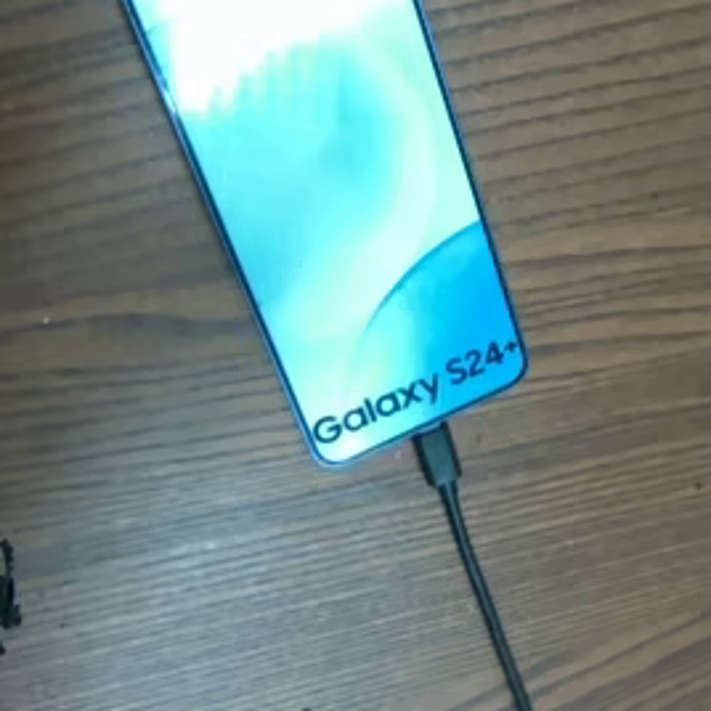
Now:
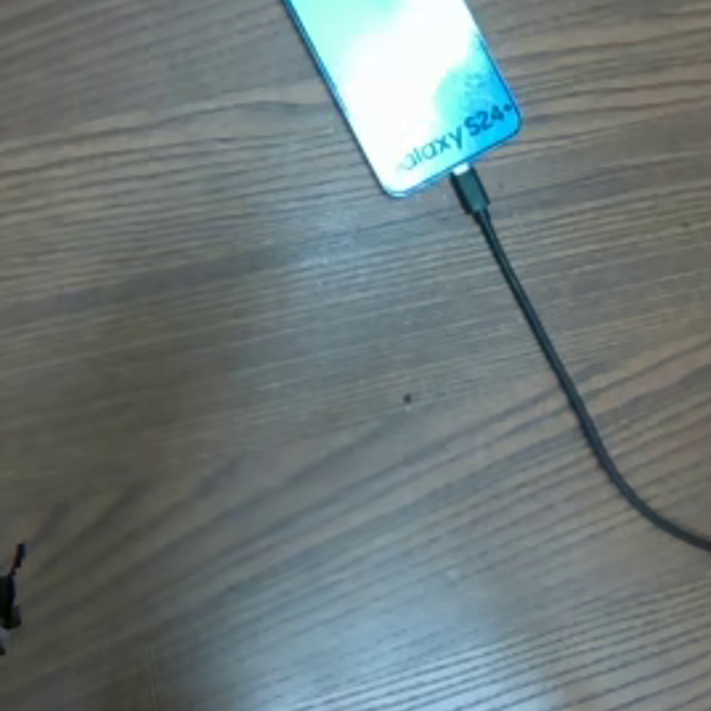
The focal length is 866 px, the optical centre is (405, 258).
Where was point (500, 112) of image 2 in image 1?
[498, 353]
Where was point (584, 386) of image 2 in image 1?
[537, 680]
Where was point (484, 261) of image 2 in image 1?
[437, 538]
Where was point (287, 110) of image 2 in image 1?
[175, 328]
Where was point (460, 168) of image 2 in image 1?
[428, 427]
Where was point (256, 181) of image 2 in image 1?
[113, 435]
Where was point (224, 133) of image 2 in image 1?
[65, 362]
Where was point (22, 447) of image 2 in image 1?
out of view
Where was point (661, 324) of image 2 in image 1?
[644, 605]
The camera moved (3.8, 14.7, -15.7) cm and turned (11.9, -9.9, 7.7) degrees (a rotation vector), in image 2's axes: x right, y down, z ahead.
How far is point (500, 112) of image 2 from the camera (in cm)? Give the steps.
Same point in image 1: (498, 353)
Lens distortion: small
Corrected for the turn = (498, 353) rotated by (-11.9, 9.9, -7.7) degrees = (688, 524)
Parallax in y = 524 − 112 = 412 px
Pixels from centre = 524 − 258 = 266 px
Depth = (focal length × move down − pixels from centre × move ahead) ÷ parallax = (866 × 14.7 − 266 × (-15.7)) ÷ 412 = (12730.2 − (-4176.2)) ÷ 412 = 16906.4 ÷ 412 = 41.0 cm
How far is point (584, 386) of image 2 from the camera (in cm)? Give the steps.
Same point in image 1: (537, 680)
Lens distortion: small
Corrected for the turn = (537, 680) rotated by (-11.9, 9.9, -7.7) degrees = (808, 925)
Parallax in y = 925 − 386 = 539 px
Pixels from centre = 925 − 258 = 667 px
Depth = (focal length × move down − pixels from centre × move ahead) ÷ parallax = (866 × 14.7 − 667 × (-15.7)) ÷ 539 = (12730.2 − (-10471.9)) ÷ 539 = 23202.1 ÷ 539 = 43.0 cm
